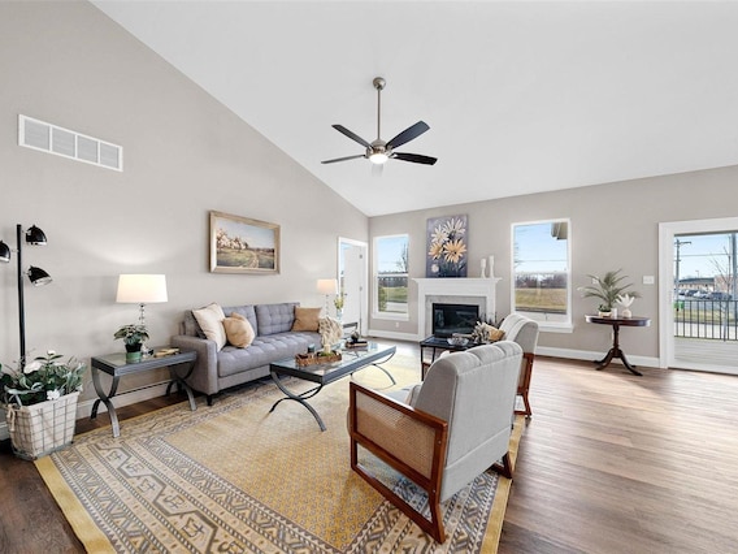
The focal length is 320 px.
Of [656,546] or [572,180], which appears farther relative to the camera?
[572,180]

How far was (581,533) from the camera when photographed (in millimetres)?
1612

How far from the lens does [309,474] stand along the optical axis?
2.12 meters

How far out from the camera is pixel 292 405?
3272mm

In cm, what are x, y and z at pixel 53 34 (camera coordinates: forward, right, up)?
(295, -283, 218)

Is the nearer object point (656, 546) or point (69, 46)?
point (656, 546)

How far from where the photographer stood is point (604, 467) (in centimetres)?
217

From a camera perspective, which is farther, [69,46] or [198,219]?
[198,219]

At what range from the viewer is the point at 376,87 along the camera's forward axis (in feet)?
11.9

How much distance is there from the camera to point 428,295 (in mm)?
6442

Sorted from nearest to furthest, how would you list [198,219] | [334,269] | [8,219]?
1. [8,219]
2. [198,219]
3. [334,269]

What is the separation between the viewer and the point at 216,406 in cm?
328

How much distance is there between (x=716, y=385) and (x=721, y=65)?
348 cm

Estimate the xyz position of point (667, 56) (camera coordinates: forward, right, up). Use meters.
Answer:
(2.87, 2.68, 1.98)

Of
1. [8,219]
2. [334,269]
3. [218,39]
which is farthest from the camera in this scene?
[334,269]

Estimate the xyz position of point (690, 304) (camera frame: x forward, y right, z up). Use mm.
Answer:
(4897, 4937, -428)

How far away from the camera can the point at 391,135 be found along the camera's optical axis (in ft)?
14.3

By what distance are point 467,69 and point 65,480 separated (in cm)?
465

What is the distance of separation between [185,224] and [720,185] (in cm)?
697

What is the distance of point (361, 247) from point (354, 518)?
5828 millimetres

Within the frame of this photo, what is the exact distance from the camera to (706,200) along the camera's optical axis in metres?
4.35

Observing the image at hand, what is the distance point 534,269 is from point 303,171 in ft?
14.2

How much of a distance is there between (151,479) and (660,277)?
6.22 meters
